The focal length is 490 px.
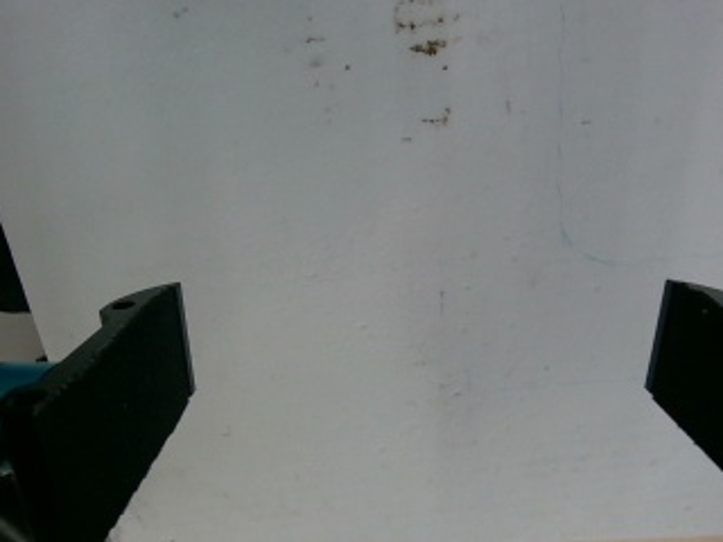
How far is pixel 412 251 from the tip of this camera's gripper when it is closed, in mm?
155

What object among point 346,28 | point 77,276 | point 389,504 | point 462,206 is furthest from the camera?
point 389,504

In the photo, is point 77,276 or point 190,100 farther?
point 77,276

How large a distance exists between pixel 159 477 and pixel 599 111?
339 mm

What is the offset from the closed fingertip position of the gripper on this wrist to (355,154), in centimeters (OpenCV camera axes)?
(-1.3, -6.5, 13.7)

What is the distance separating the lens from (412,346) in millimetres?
283

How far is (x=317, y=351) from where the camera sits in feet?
0.942

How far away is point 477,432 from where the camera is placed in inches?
11.83

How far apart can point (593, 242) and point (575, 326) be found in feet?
0.161

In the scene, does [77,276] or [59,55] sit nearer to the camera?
[59,55]

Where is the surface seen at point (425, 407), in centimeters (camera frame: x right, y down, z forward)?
(3.9, 8.3, 29.6)

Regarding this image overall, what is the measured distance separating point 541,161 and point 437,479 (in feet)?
0.672

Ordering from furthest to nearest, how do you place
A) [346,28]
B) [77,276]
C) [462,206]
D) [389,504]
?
1. [389,504]
2. [77,276]
3. [462,206]
4. [346,28]

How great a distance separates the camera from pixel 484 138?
24.5cm

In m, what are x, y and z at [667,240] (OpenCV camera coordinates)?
(0.162, -0.016, 0.258)

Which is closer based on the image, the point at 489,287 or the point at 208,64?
the point at 208,64

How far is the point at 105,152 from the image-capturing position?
255 mm

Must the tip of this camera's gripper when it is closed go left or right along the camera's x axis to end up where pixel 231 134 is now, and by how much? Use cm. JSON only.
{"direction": "left", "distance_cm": 7.6}

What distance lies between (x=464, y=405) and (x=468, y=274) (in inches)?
3.28

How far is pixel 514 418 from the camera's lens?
0.972ft

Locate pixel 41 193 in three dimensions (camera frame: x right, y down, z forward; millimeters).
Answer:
(-172, -42, 264)

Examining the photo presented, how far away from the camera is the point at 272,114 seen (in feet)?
0.804

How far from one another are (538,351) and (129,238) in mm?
238

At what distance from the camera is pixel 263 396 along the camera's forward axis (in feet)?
0.979

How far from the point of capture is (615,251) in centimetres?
26.1

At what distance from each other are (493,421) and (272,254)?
16.6cm

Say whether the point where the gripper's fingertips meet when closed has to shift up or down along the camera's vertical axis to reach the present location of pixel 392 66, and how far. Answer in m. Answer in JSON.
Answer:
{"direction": "up", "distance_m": 0.105}
